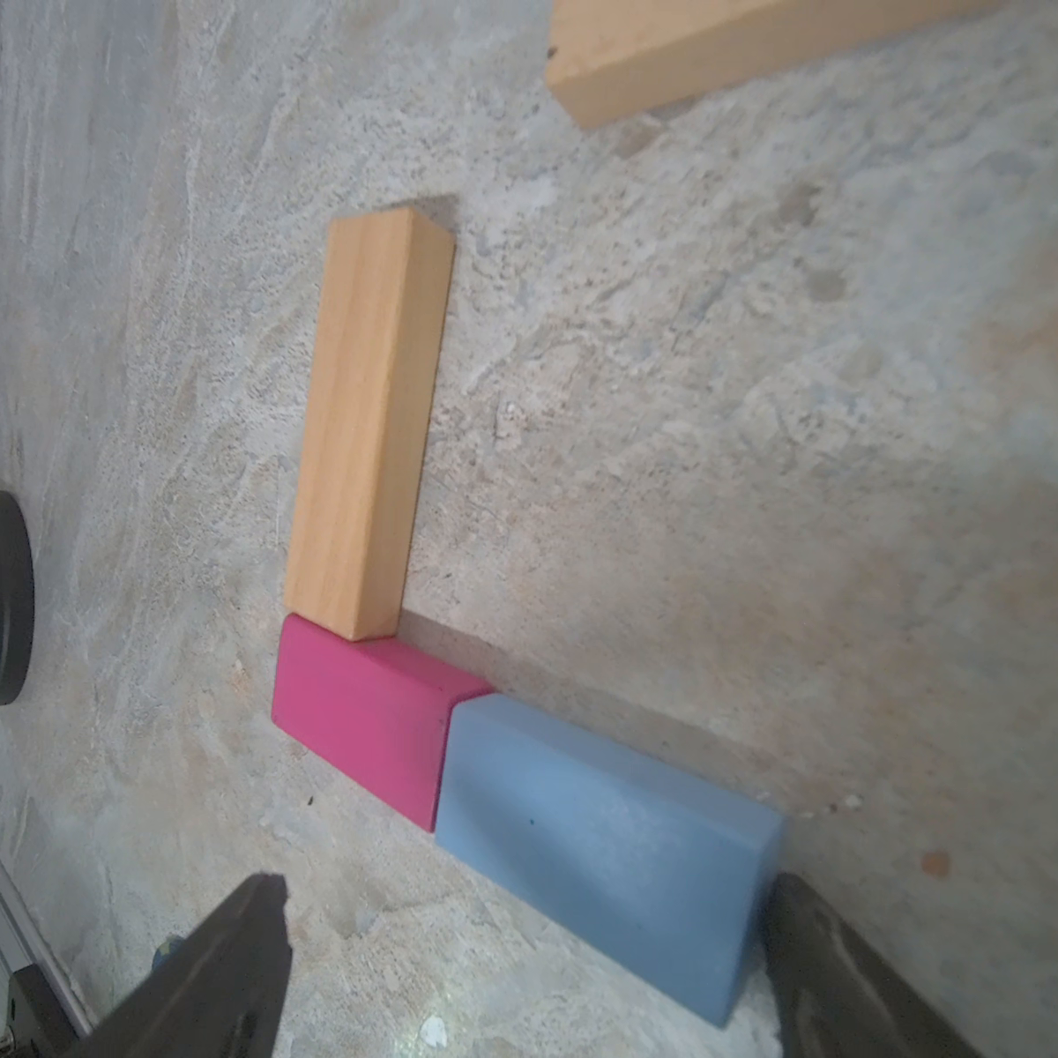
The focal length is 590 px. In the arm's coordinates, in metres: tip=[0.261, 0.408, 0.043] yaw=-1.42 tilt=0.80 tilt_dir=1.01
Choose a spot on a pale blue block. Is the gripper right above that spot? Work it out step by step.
Pale blue block: at (605, 843)
Going straight down, the gripper lands at: (560, 872)
Gap right in the image ≈ 0.008 m
Gap up in the image ≈ 0.007 m
Image right, in the arm's axes = (cos(yaw), sin(yaw)) = (cos(-1.42), sin(-1.42)) = (0.150, -0.989)
Image up, in the arm's axes = (-sin(yaw), cos(yaw)) = (0.989, 0.150)
Move = gap right × image right + gap up × image up = 0.008 × (0.150, -0.989) + 0.007 × (0.989, 0.150) = (0.008, -0.007) m
New position = tip + move = (0.261, 0.408) + (0.008, -0.007) = (0.269, 0.401) m
Distance to move = √(0.008² + (-0.007)²) = 0.011 m
Lined up (within 0.02 m)? 0.011 < 0.02, so yes
